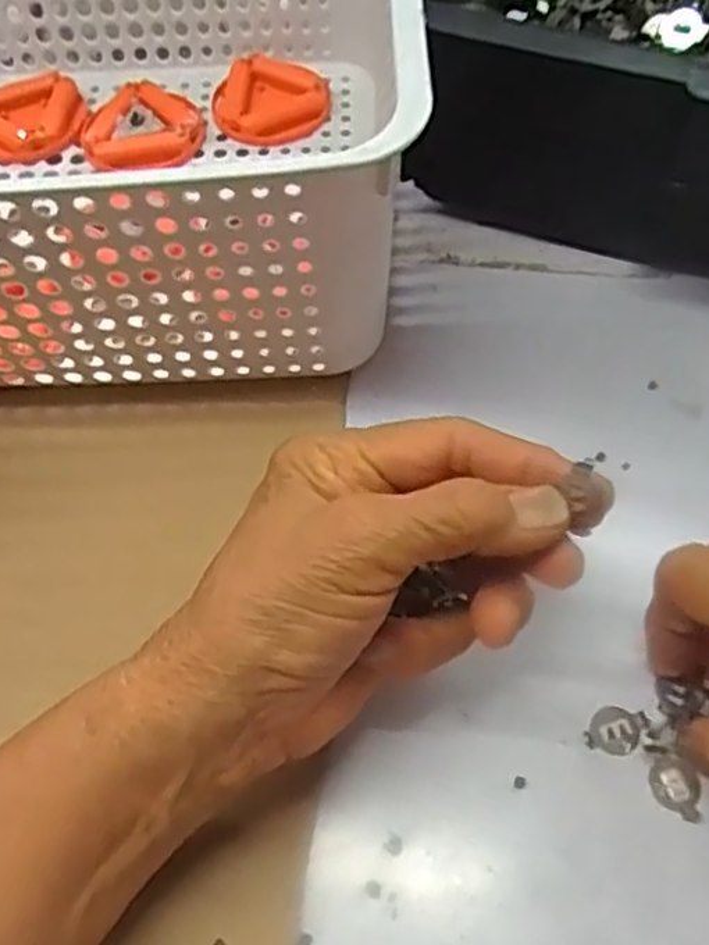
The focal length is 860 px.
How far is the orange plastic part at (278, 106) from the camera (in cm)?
46.3
